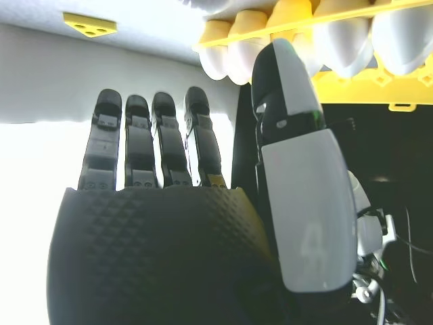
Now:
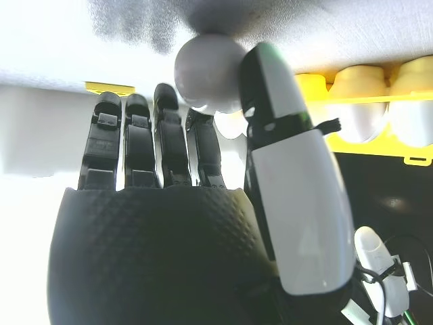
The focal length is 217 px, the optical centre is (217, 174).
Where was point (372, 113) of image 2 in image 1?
[355, 31]
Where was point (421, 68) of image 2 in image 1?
out of view
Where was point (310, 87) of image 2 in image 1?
[296, 9]
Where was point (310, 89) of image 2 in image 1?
[296, 11]
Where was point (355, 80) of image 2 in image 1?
out of view
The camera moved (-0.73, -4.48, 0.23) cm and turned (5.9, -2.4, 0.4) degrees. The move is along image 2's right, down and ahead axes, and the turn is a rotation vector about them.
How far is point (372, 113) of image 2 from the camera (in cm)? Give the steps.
Match in image 1: (355, 31)
Lens distortion: too large to triangulate
Depth: about 15.4 cm
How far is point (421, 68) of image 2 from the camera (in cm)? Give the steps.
Match in image 1: out of view, so can't triangulate
Depth: about 12.7 cm
